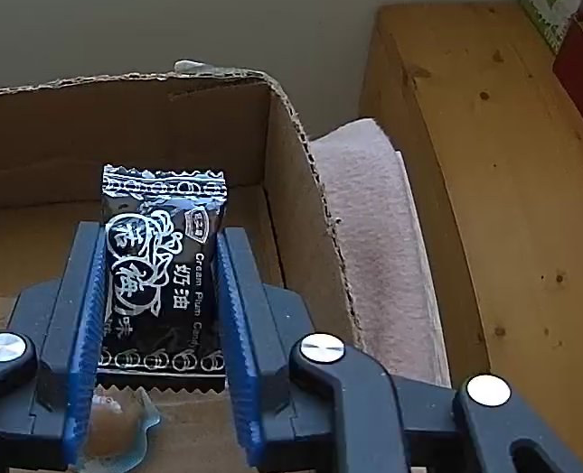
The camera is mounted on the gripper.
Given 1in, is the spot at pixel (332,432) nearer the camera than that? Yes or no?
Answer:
no
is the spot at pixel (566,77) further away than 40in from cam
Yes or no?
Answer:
no
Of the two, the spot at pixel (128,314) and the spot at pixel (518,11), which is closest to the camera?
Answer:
the spot at pixel (128,314)
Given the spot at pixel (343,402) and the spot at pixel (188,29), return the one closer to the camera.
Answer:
the spot at pixel (343,402)
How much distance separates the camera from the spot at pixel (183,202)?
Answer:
about 4.8in
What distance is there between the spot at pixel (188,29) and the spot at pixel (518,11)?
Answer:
about 17.9in
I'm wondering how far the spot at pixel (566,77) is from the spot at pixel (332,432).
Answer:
about 25.8in
